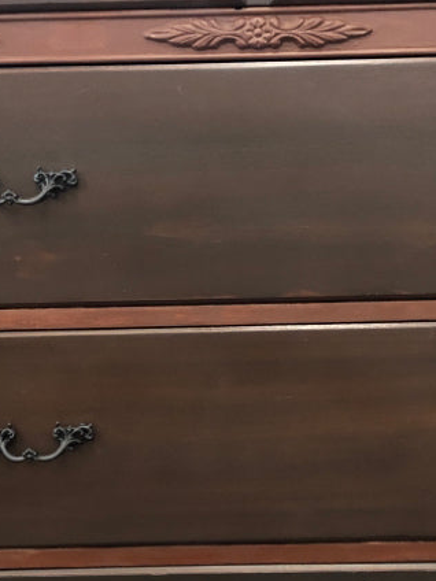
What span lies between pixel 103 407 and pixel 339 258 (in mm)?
313

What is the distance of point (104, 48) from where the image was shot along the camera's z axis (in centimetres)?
112

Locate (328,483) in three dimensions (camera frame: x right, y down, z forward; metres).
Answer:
(0.13, 0.22, 1.20)

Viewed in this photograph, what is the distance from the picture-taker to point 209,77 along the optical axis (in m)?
1.12

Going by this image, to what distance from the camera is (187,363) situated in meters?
1.19

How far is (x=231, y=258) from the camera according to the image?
116 centimetres

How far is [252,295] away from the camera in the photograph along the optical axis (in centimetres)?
117

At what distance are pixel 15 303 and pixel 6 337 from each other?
0.04 metres

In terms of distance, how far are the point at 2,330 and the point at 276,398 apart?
1.02ft

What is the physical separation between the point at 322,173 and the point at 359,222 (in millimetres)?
66

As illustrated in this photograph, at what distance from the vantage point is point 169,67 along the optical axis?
1121 mm

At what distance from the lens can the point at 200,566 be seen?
4.05ft

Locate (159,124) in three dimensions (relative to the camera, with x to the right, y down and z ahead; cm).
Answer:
(-6, -17, 113)

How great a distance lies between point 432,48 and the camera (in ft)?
3.61

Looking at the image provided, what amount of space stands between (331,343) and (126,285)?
0.76 ft

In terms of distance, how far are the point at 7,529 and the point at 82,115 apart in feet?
1.57

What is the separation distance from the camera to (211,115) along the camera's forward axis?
1.13 m

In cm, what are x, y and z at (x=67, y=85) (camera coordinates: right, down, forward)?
(-16, -21, 113)
